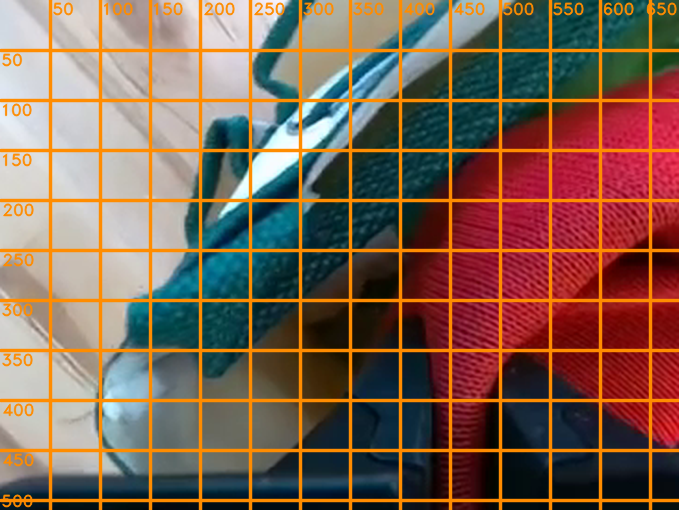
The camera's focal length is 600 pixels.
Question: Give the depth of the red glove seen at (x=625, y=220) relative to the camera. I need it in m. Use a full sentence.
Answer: The red glove seen at (x=625, y=220) is at a depth of 0.083 meters.

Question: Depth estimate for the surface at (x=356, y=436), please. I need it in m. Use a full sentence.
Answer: The range from the camera to the surface at (x=356, y=436) is 0.065 meters.

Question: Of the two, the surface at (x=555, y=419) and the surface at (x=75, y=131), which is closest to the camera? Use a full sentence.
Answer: Comparing how far the surface at (x=555, y=419) and the surface at (x=75, y=131) are from the camera, the nearer is the surface at (x=555, y=419).

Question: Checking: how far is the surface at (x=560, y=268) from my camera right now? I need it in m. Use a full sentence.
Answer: In camera coordinates, the surface at (x=560, y=268) has a depth of 0.082 meters.

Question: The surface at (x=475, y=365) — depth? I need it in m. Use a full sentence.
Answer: The surface at (x=475, y=365) is at a depth of 0.079 meters.

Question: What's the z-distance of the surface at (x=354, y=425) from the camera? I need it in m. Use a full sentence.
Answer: The camera sees the surface at (x=354, y=425) at a depth of 0.067 meters.

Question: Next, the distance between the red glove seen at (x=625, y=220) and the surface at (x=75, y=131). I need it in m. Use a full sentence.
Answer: A string stretched from the red glove seen at (x=625, y=220) to the surface at (x=75, y=131) would measure 0.201 meters.

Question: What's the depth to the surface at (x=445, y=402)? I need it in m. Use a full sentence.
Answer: The depth of the surface at (x=445, y=402) is 0.080 meters.

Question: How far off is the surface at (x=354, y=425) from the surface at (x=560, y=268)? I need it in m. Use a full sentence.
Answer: The distance from the surface at (x=560, y=268) to the surface at (x=354, y=425) is 0.037 meters.

